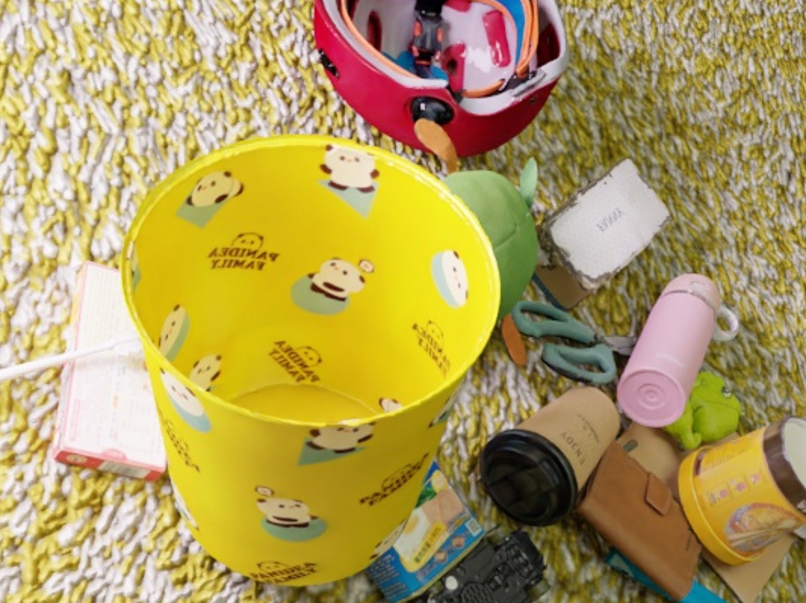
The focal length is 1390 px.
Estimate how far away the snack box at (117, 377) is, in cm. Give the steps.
Opposite edges: (116, 269), (86, 467)
Actual size across the view ≈ 14.9 cm
Size in the image = √((116 − 86)² + (467 − 269)²) = 200 px
Depth = focal length × actual size / size in the image = 1390 × 14.9 / 200 = 103.6 cm
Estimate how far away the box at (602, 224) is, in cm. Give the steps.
Opposite edges: (539, 280), (655, 192)
Actual size across the view ≈ 14.3 cm
Size in the image = √((655 − 539)² + (280 − 192)²) = 146 px
Depth = focal length × actual size / size in the image = 1390 × 14.3 / 146 = 136.1 cm
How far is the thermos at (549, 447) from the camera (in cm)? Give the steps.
Opposite edges: (489, 497), (620, 417)
Actual size across the view ≈ 13.4 cm
Size in the image = √((620 − 489)² + (497 − 417)²) = 153 px
Depth = focal length × actual size / size in the image = 1390 × 13.4 / 153 = 121.7 cm
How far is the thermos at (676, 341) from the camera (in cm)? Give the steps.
Opposite edges: (716, 285), (628, 418)
Actual size across the view ≈ 15.4 cm
Size in the image = √((716 − 628)² + (418 − 285)²) = 159 px
Depth = focal length × actual size / size in the image = 1390 × 15.4 / 159 = 134.6 cm
